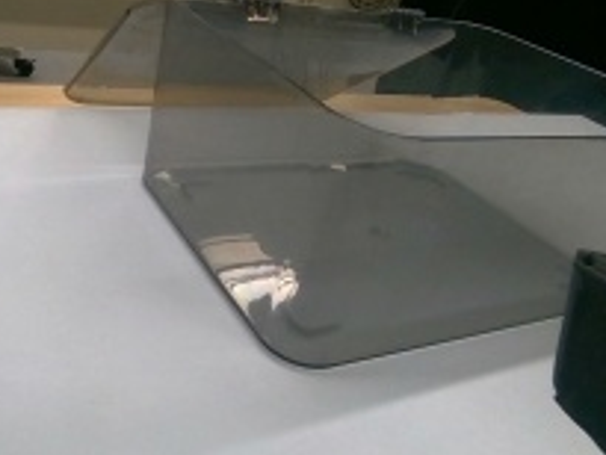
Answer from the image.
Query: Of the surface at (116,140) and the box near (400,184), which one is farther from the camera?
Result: surface at (116,140)
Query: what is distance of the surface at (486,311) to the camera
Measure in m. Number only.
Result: 0.291
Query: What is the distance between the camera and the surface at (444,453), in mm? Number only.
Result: 230
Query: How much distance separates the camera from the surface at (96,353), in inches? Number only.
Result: 8.7
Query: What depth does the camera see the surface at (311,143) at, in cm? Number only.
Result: 21.6
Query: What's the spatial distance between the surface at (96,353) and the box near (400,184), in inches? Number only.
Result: 4.7
